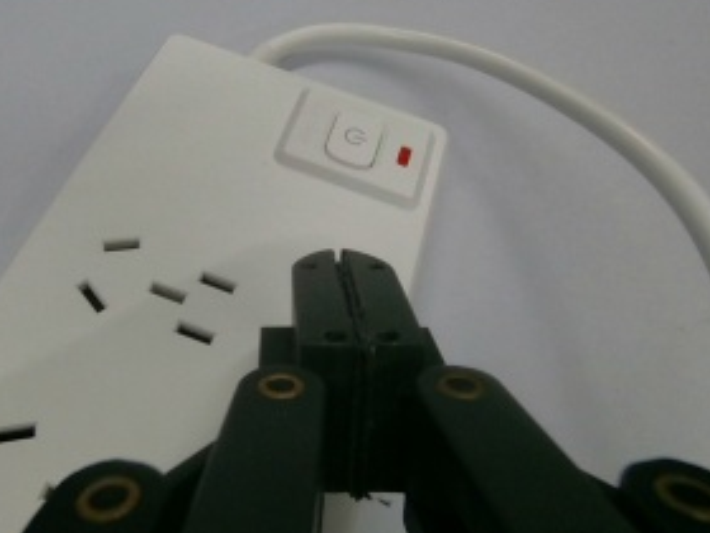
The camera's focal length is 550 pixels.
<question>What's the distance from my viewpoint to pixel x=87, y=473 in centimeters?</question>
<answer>5.8</answer>
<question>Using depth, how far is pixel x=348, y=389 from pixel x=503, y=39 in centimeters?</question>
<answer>18.8</answer>
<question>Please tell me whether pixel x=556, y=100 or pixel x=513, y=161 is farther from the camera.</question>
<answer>pixel x=513, y=161</answer>
